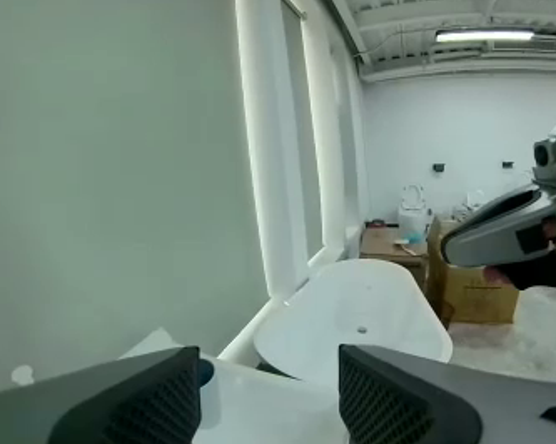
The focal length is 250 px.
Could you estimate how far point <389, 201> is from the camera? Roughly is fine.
13 ft

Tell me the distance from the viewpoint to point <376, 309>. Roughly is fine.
5 ft

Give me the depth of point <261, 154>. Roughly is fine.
4 ft

